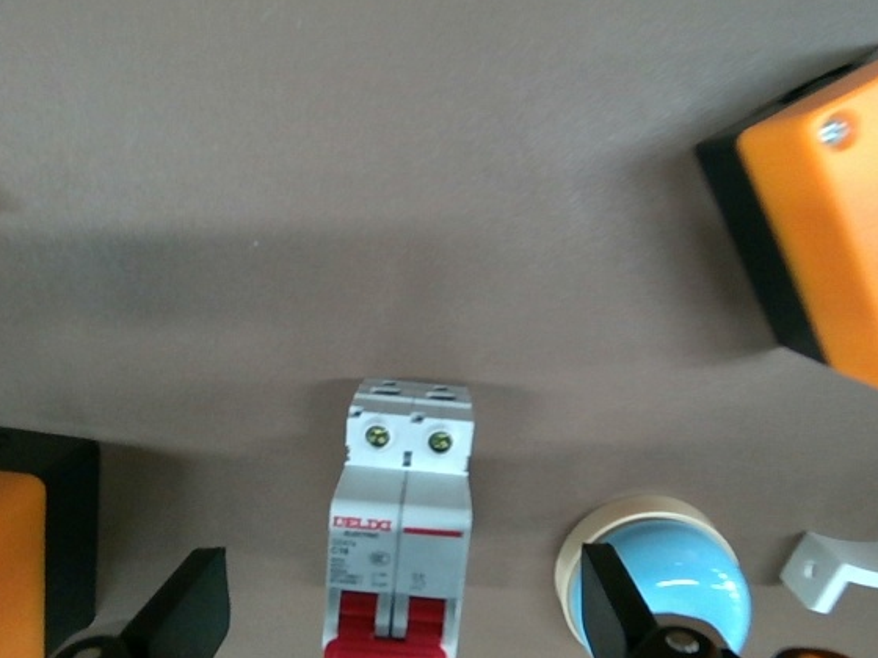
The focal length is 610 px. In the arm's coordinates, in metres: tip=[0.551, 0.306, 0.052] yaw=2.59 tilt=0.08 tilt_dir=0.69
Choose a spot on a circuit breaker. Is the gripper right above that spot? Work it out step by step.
Circuit breaker: pixel (400, 514)
Going straight down, the gripper lands at: (404, 556)
Offset right in the image: about -0.001 m
Offset up in the image: about 0.016 m
Image right, in the arm's axes = (cos(yaw), sin(yaw)) = (cos(2.59), sin(2.59)) = (-0.852, 0.524)
Image up, in the arm's axes = (-sin(yaw), cos(yaw)) = (-0.524, -0.852)
Move = offset right * image right + offset up * image up = -0.001 * (-0.852, 0.524) + 0.016 * (-0.524, -0.852) = (-0.008, -0.014) m
New position = tip + move = (0.551, 0.306) + (-0.008, -0.014) = (0.543, 0.292) m
Length of the move = sqrt((-0.008)^2 + (-0.014)^2) = 0.016 m
Lined up (within 0.02 m)? 0.016 < 0.02, so yes
